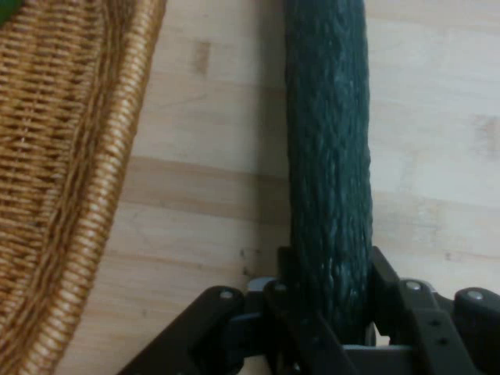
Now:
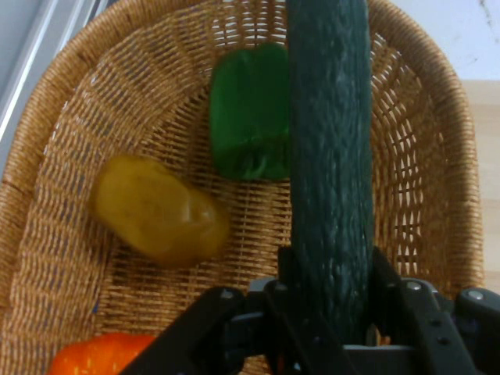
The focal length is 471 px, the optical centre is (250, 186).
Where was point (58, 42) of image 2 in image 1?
out of view
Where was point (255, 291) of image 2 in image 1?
on the gripper
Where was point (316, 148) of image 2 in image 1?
moved
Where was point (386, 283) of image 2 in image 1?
on the gripper
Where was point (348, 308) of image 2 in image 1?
moved
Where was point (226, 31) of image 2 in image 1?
out of view
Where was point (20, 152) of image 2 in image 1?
out of view
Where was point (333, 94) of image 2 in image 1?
moved
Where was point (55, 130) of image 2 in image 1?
out of view
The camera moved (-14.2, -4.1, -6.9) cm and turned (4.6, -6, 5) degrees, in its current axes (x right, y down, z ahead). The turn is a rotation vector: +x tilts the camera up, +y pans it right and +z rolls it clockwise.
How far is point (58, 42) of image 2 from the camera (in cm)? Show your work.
In image 1: out of view, so can't triangulate
Depth ≈ 37.6 cm
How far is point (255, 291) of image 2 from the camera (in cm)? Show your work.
In image 1: it moves with the camera, so can't triangulate
Depth ≈ 14.7 cm
